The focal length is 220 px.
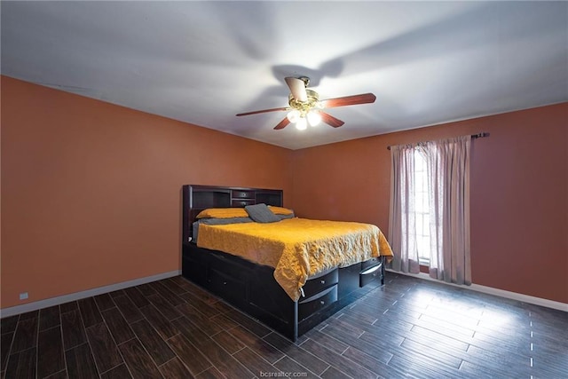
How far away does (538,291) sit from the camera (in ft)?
9.11

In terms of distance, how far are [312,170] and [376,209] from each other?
1706mm

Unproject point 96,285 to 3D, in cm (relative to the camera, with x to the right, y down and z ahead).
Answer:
(-237, 121, 282)

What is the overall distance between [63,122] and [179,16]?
2228 mm

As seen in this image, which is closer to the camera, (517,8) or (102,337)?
(517,8)

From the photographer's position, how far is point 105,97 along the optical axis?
278cm

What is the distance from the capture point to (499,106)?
2.85 meters

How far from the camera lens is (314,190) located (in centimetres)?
518

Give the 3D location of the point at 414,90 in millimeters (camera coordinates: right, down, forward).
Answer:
(1469, -1105, 2506)

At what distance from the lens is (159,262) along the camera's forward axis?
337 cm

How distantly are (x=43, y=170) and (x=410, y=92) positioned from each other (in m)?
4.23

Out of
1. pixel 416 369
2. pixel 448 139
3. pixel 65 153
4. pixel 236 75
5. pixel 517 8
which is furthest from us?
pixel 448 139

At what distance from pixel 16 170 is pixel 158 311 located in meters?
2.10

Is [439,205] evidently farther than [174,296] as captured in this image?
Yes

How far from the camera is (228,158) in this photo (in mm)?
4277

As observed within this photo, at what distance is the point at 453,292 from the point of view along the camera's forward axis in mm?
3109

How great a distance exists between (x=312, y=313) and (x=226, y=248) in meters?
1.26

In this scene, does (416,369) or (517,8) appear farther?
(416,369)

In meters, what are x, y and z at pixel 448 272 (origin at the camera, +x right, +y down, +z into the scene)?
(2.48, 1.24, 3.36)

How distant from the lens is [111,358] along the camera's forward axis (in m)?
1.78

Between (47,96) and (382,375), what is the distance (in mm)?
4290

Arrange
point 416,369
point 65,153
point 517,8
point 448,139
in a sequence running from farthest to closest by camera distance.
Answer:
point 448,139 > point 65,153 > point 416,369 > point 517,8

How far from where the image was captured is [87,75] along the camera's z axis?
2260mm
